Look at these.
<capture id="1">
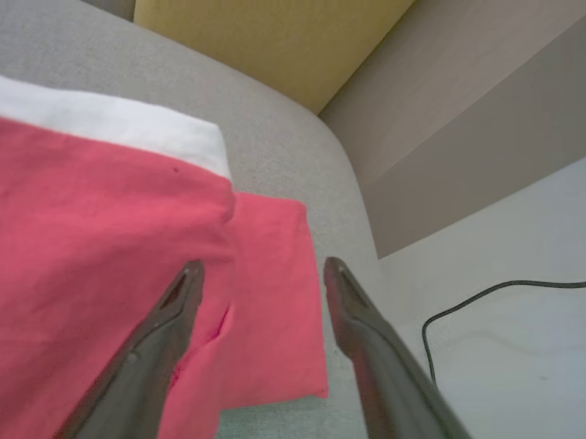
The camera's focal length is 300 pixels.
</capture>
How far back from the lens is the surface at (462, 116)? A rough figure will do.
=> It's 357 mm away.
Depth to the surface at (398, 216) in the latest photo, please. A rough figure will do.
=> About 523 mm.
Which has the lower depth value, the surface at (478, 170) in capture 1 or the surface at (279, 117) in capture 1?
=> The closer one is the surface at (279, 117) in capture 1.
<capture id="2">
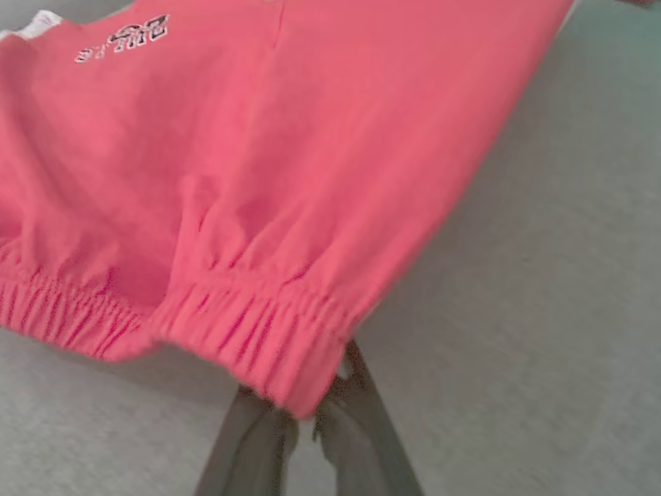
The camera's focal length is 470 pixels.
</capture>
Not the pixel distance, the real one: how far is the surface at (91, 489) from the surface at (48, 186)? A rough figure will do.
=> 97 mm or so.
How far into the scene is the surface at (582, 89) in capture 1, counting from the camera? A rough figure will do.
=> Somewhere near 341 mm.
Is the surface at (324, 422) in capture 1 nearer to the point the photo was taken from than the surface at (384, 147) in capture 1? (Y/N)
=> Y
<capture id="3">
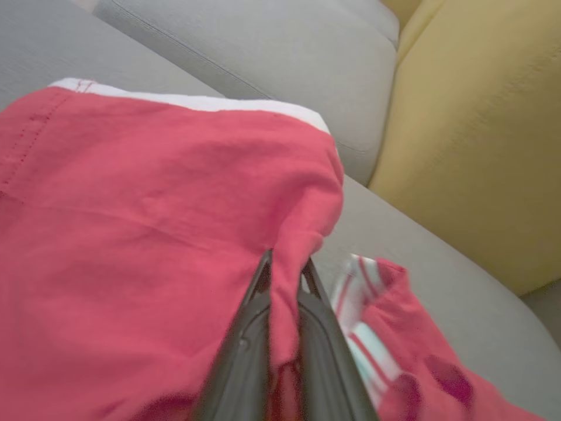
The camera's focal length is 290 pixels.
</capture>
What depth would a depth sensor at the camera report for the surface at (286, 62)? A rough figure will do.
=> 539 mm from the camera.
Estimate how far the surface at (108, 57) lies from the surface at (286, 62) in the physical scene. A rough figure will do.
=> It comes to 332 mm.
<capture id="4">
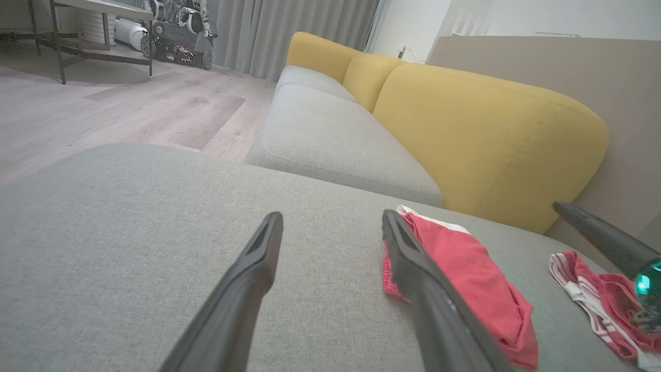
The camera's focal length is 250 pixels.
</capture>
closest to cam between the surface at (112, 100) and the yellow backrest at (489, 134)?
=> The nearer one is the yellow backrest at (489, 134).
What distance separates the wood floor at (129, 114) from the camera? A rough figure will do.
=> Maybe 1289 mm.
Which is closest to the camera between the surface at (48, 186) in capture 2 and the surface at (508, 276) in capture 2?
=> That would be the surface at (48, 186) in capture 2.
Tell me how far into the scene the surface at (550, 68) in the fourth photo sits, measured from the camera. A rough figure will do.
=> The camera is 874 mm from the surface at (550, 68) in the fourth photo.
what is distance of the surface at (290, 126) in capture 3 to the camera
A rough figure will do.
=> About 124 mm from the camera.
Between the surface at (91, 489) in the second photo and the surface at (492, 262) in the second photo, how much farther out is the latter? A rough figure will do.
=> Around 51 mm, I think.
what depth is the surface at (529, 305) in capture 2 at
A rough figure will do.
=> It's 174 mm away.
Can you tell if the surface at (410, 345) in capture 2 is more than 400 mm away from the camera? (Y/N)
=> N
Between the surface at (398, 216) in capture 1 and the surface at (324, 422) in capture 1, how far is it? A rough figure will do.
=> I'd say 390 mm.
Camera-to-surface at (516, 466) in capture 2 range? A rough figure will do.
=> Close to 144 mm.
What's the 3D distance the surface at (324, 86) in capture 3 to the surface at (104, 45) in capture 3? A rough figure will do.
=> Around 372 mm.
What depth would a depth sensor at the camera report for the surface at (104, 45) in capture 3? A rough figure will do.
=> Close to 298 mm.
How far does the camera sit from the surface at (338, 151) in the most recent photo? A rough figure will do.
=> About 680 mm from the camera.
